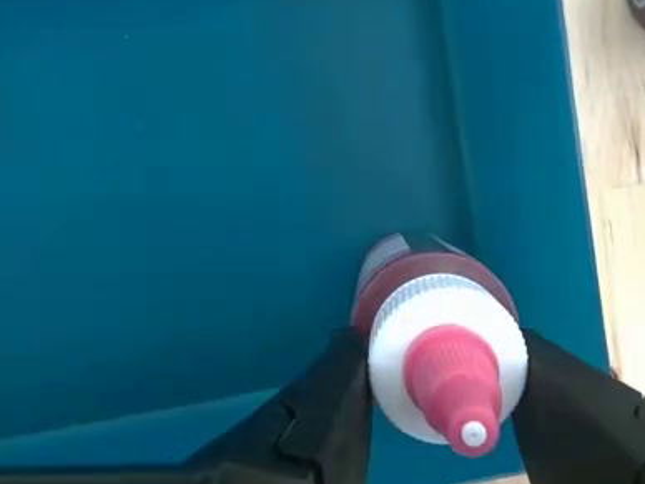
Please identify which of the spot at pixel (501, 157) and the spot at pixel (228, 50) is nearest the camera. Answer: the spot at pixel (501, 157)
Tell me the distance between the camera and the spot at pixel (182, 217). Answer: 18.5 cm
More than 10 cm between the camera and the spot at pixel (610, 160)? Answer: yes
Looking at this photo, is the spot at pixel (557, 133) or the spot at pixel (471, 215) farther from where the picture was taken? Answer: the spot at pixel (471, 215)
